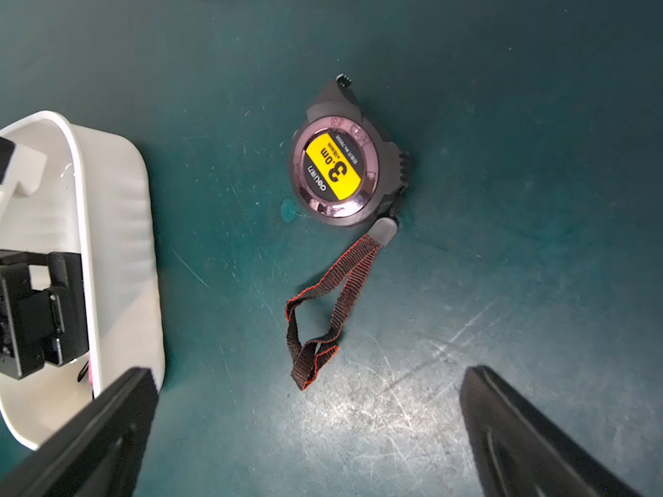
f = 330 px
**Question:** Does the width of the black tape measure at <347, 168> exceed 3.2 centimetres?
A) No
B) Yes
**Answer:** B) Yes

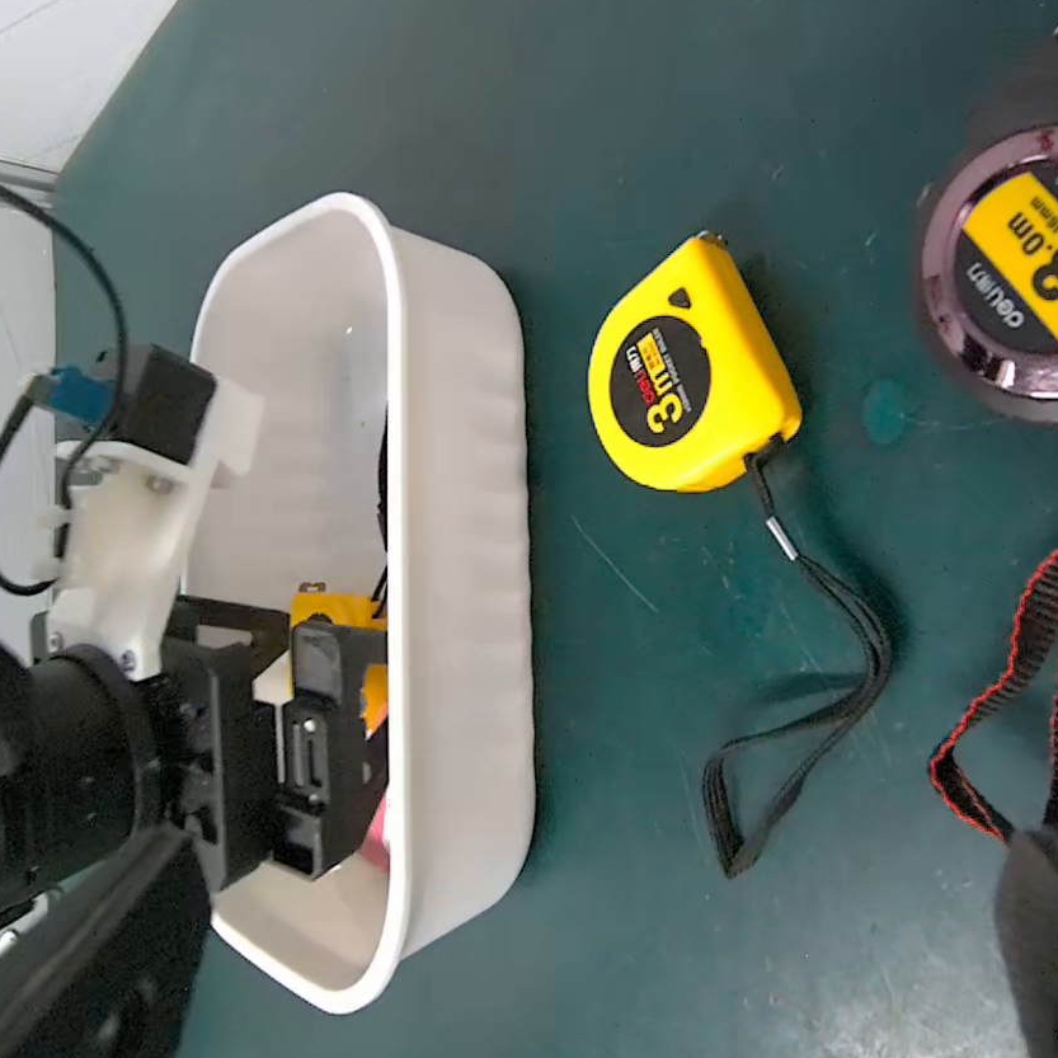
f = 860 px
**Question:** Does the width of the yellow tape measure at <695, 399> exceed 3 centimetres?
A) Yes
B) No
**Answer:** A) Yes

